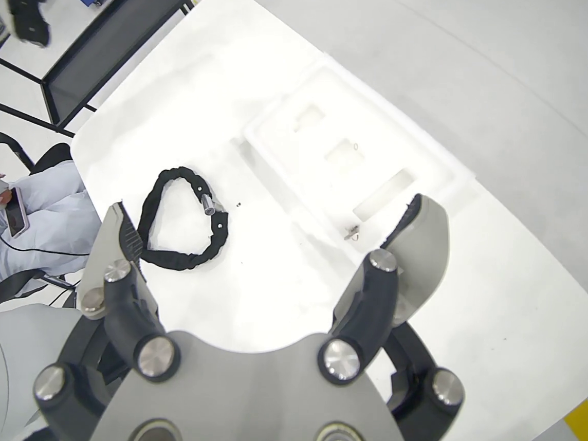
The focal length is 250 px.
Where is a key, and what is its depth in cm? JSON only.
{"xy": [351, 233], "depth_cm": 36.2}
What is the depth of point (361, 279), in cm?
7.6
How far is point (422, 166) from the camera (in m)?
0.35
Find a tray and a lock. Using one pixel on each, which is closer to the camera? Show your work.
Tray: at (400, 133), depth: about 36.4 cm
Lock: at (175, 257), depth: about 47.1 cm
Compare the depths: 36.4 < 47.1
Closer: tray
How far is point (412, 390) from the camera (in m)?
0.07
